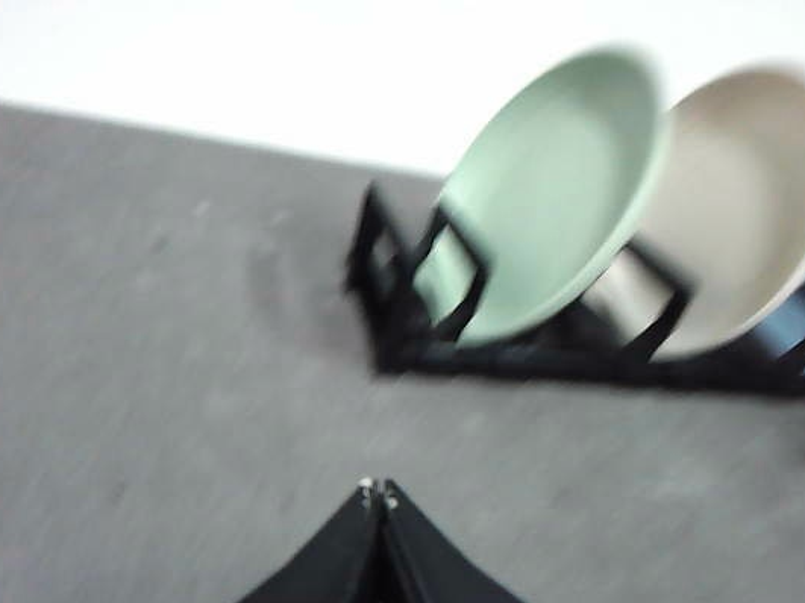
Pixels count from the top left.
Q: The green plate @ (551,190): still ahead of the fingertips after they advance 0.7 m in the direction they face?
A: no
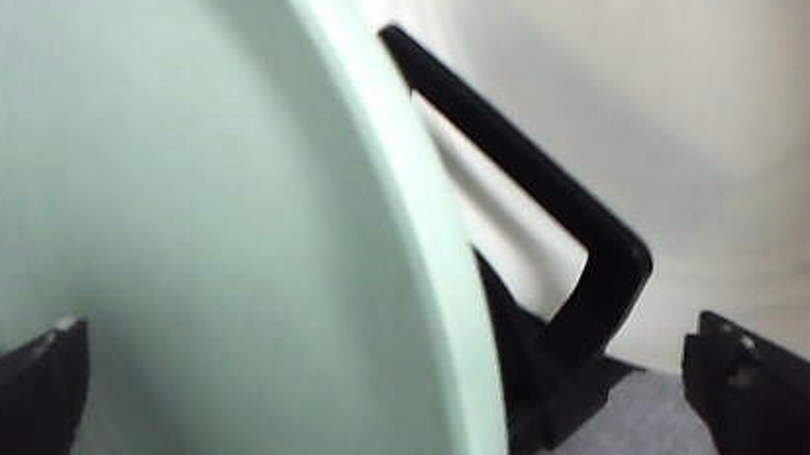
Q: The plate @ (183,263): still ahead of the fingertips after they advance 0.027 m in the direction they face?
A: yes
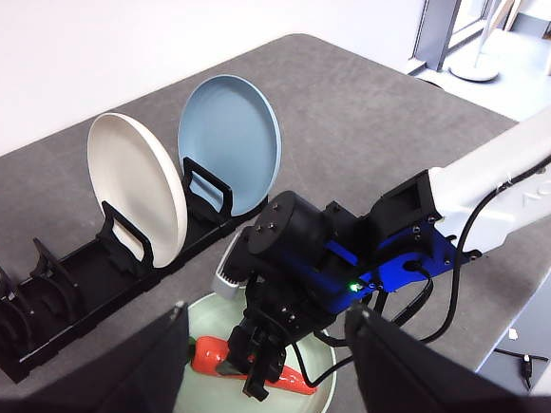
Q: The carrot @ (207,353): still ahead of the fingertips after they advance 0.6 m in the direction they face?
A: no
